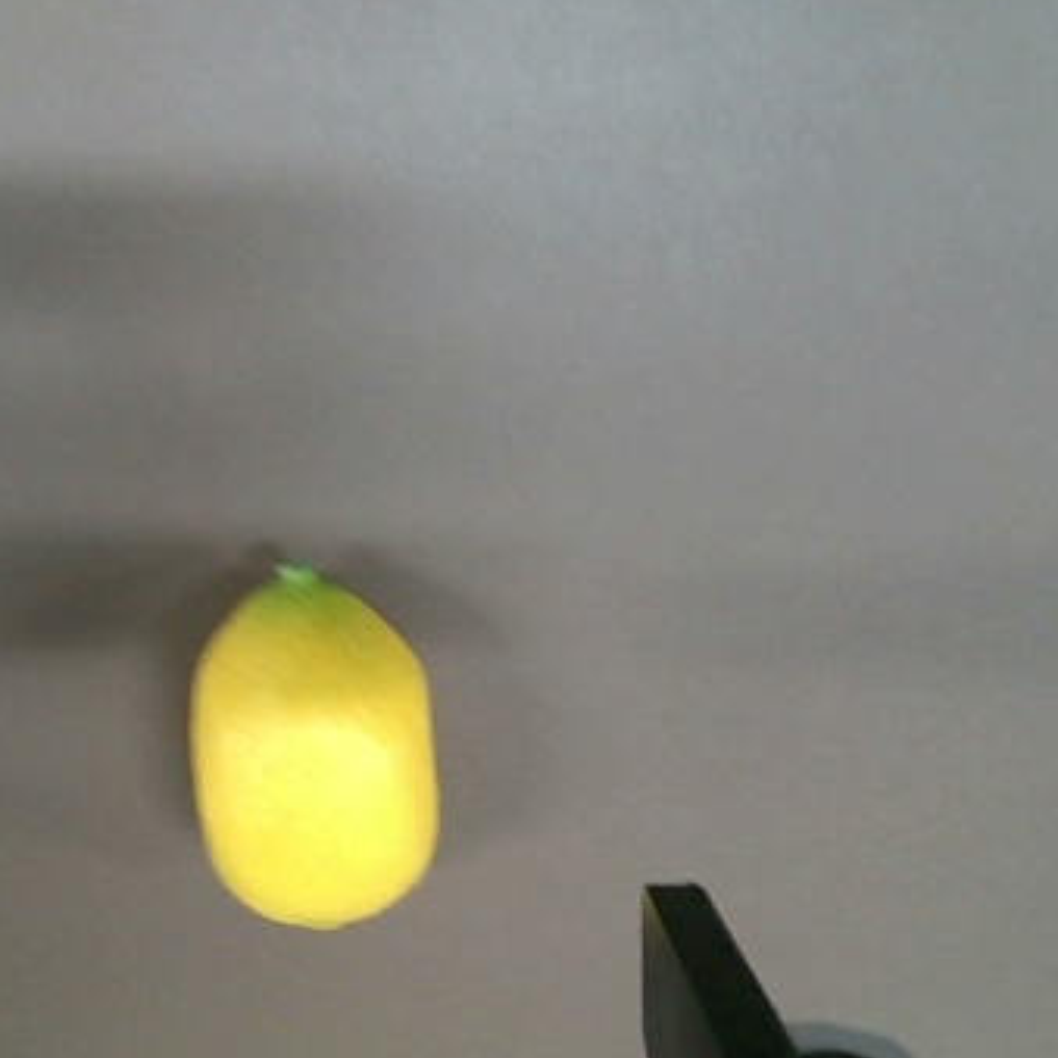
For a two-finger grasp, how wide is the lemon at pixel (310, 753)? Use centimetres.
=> 5.7 centimetres
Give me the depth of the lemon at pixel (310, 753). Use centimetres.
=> 26.8 centimetres
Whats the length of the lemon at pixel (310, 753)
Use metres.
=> 0.086 metres
